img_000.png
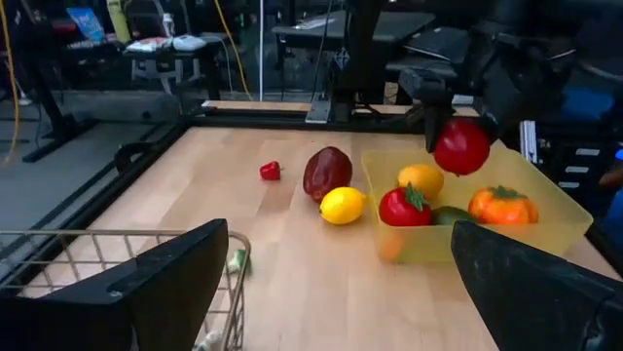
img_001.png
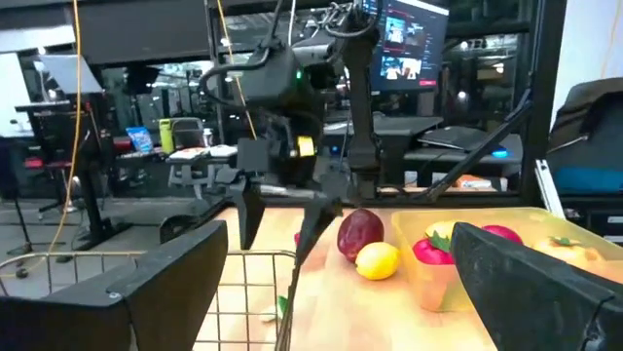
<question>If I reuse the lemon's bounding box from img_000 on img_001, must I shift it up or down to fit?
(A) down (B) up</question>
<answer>A</answer>
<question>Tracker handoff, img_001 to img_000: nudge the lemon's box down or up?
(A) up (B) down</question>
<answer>A</answer>
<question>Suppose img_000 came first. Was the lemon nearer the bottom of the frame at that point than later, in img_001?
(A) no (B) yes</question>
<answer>A</answer>
